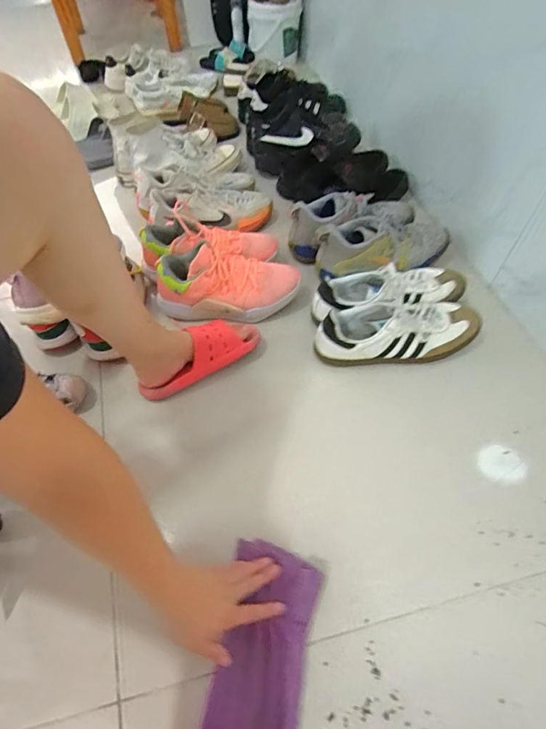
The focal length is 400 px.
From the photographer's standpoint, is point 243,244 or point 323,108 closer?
point 243,244

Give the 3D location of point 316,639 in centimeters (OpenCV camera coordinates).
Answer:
(5.8, 36.7, 51.0)

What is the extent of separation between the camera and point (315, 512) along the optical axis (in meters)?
0.63

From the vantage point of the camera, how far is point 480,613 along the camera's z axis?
1.735ft

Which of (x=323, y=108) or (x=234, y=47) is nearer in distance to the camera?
(x=323, y=108)

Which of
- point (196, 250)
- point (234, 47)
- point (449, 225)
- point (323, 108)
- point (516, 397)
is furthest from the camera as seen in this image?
point (234, 47)

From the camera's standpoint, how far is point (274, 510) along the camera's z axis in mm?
632

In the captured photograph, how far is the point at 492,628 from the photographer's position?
1.694 feet

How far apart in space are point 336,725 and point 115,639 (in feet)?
1.01

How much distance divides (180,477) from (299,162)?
0.91 meters

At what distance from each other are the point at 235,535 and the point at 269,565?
7.2 centimetres

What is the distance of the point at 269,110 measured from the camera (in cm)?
133.7

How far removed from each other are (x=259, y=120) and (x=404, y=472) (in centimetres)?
109.5

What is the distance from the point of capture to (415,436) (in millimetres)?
696

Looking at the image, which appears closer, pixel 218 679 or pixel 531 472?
pixel 218 679

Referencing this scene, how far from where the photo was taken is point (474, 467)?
0.65 meters

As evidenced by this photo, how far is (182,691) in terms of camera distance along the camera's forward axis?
48.2 cm

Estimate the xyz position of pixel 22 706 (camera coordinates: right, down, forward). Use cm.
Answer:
(-32.0, 43.7, 46.5)

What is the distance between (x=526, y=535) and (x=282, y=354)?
0.50m

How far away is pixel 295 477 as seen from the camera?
26.55 inches

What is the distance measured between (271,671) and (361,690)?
0.377 feet

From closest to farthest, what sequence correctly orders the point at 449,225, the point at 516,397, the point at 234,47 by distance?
the point at 516,397
the point at 449,225
the point at 234,47

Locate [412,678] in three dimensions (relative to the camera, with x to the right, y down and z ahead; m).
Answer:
(0.175, 0.399, 0.486)
